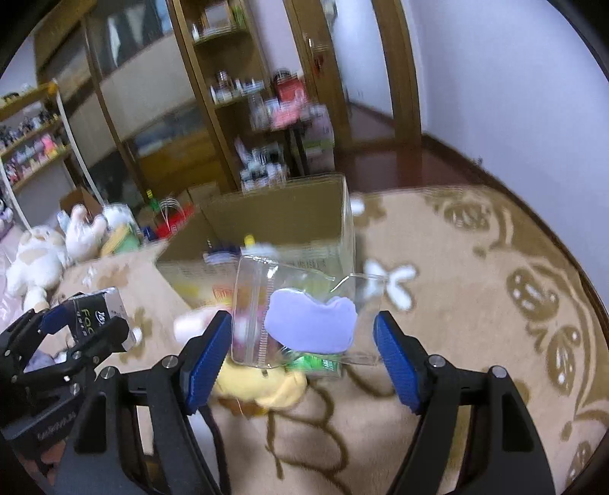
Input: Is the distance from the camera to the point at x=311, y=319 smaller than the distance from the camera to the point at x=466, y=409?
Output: Yes.
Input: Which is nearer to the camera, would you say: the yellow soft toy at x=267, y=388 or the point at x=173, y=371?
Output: point at x=173, y=371
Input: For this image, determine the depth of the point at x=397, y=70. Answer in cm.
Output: 134
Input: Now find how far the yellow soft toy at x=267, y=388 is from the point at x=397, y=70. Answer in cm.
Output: 210
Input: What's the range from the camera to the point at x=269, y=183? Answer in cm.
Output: 126
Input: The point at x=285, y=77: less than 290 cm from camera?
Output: Yes.
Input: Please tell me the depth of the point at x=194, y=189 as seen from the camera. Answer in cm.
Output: 130
